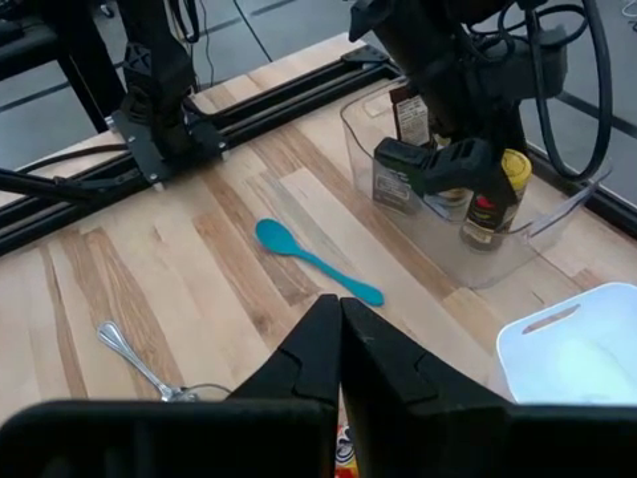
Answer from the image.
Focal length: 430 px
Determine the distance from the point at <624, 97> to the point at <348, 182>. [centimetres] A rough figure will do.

Measured point to point, the point at <624, 97> and the point at <348, 182> are 219 centimetres apart.

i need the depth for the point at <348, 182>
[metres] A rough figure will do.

Looking through the camera, the point at <348, 182> is about 0.58 metres away.

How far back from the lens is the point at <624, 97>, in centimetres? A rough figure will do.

The camera is separated from the point at <624, 97> by 213 centimetres.

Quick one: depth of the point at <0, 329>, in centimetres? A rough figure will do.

The depth of the point at <0, 329> is 48 centimetres.

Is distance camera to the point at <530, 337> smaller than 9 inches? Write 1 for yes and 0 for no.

0

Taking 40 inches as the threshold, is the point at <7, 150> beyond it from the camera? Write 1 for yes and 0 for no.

1

